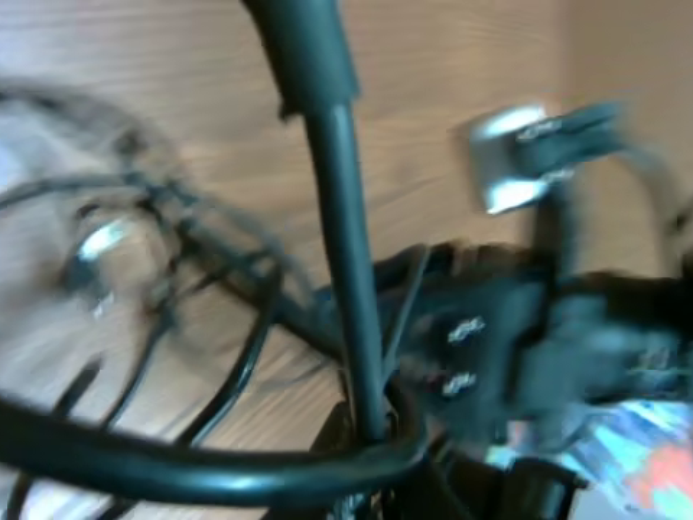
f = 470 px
pixel (442,35) camera depth ... 20.5 inches
viewer distance to pixel (35,317) ... 10.0 inches
pixel (519,36) range from camera ... 26.4 inches
depth of pixel (430,379) ... 7.1 inches
pixel (517,57) distance from lens ... 26.4 inches
camera depth of pixel (485,184) ... 7.4 inches
camera range to pixel (409,351) ... 7.3 inches
